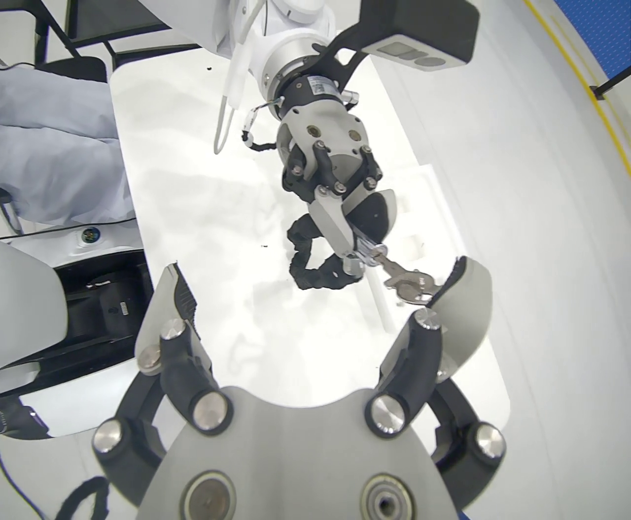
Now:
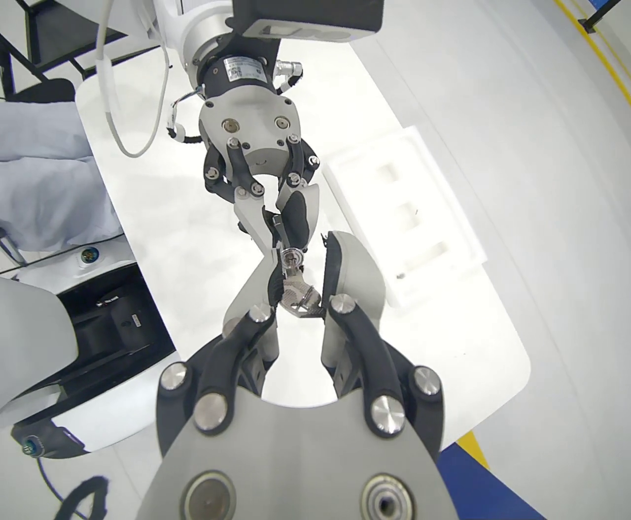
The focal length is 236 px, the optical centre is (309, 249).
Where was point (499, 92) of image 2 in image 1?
[506, 142]
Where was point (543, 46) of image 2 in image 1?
[552, 105]
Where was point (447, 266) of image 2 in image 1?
hidden
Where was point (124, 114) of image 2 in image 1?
[157, 106]
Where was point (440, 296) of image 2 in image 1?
hidden
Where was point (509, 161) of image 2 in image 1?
[507, 208]
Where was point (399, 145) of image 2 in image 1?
[414, 179]
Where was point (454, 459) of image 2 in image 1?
hidden
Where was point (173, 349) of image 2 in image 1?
hidden
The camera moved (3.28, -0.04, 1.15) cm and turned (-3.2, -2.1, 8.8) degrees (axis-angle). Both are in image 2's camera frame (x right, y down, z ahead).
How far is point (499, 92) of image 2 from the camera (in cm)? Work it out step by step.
In image 1: (506, 142)
Lens distortion: too large to triangulate
Estimated depth ≈ 126.3 cm
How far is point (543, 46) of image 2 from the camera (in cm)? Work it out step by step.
In image 1: (552, 105)
Lens distortion: too large to triangulate
Estimated depth ≈ 135.3 cm
